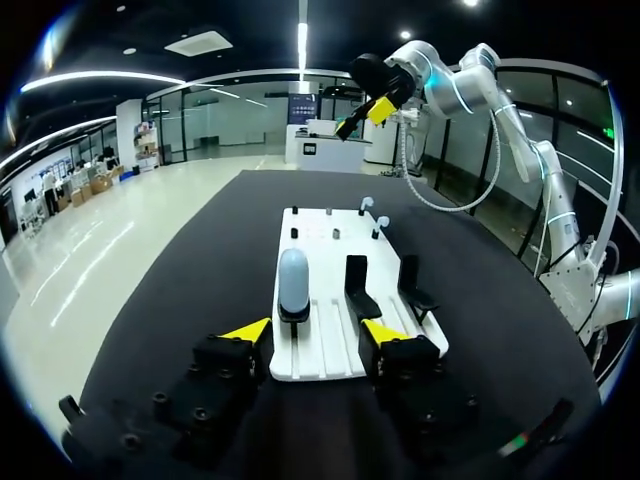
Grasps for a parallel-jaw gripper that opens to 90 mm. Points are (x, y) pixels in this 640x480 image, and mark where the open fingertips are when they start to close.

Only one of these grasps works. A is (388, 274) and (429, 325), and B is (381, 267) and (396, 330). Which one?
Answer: A

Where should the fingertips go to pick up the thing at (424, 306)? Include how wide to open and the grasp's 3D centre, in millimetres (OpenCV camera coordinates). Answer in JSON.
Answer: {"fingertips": [[397, 270], [429, 329]], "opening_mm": 87, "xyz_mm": [91, 54, 198]}

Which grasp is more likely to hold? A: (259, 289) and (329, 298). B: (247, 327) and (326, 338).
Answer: A

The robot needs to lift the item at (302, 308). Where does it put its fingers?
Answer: [[265, 292], [322, 295]]

